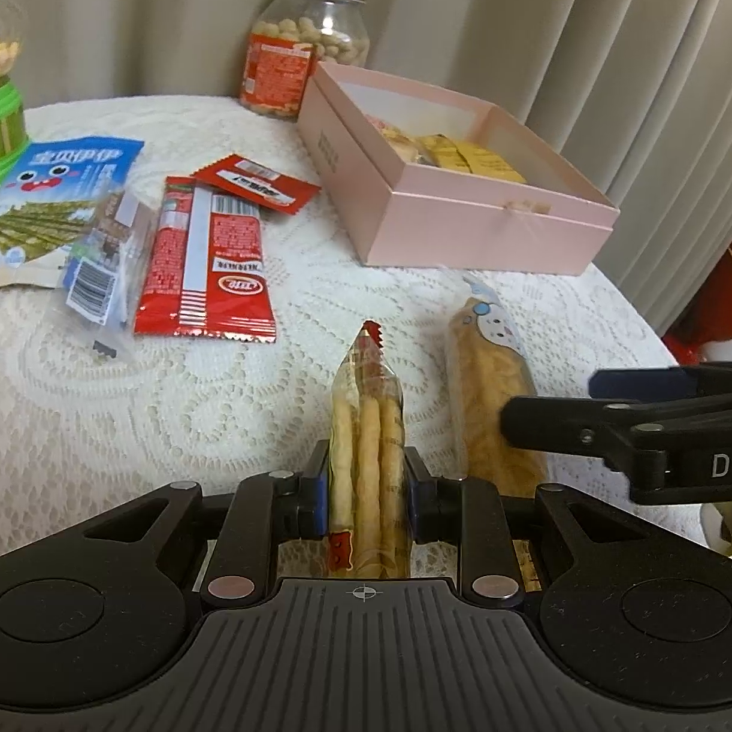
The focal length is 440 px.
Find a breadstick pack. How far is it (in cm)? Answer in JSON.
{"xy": [369, 544], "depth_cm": 10.4}
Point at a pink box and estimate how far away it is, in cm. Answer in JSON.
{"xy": [406, 214], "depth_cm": 23.7}
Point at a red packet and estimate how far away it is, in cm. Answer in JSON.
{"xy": [272, 189], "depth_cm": 27.4}
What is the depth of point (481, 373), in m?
0.182
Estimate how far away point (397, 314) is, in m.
0.238
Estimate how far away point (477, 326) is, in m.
0.199
